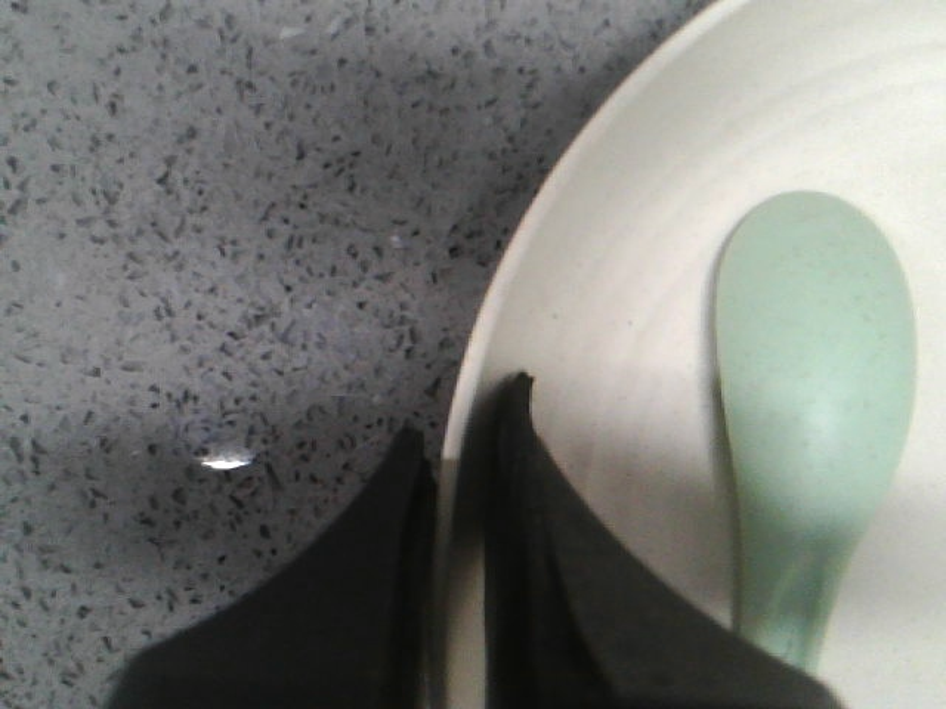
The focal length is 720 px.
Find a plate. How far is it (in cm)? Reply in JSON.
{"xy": [766, 99], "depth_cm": 13.8}
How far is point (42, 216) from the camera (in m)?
0.140
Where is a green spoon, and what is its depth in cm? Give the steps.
Location: (816, 340)
Endpoints: (815, 192), (815, 663)
Size in the image = 663 - 192 = 471 px
Real size ~ 9.5 cm
Depth = focal length * real size / size in the image = 720 * 9.5 / 471 = 14.5 cm
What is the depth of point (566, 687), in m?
0.060
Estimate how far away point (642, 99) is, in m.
0.128
